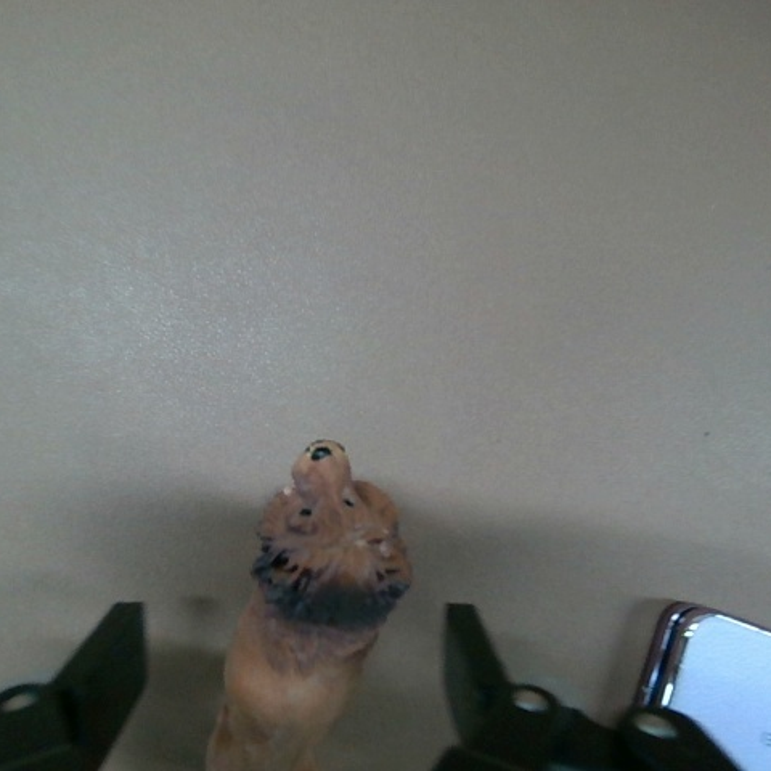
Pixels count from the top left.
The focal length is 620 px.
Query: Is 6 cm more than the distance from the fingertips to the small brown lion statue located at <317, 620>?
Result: yes
